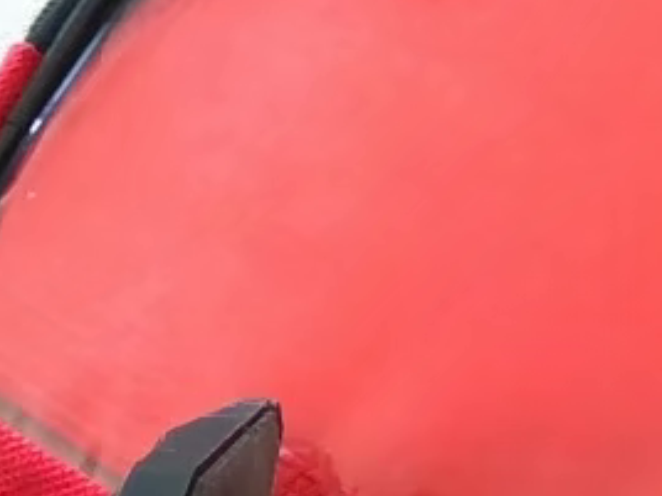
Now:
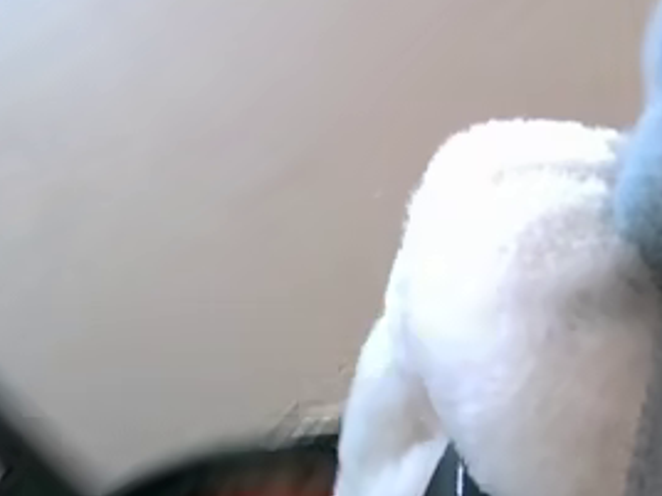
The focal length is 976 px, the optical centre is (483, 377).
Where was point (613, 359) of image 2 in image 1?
out of view
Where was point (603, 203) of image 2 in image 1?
out of view
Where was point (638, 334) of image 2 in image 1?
out of view
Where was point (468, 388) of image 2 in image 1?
out of view
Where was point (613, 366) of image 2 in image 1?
out of view
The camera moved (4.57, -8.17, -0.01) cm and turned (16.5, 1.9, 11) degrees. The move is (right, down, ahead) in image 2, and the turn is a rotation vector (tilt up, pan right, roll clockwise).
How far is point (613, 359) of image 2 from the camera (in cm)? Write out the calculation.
Same point in image 1: out of view, so can't triangulate
Depth by eye: about 9.8 cm
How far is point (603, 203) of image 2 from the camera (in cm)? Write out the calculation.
Same point in image 1: out of view, so can't triangulate
Depth by eye: about 10.3 cm
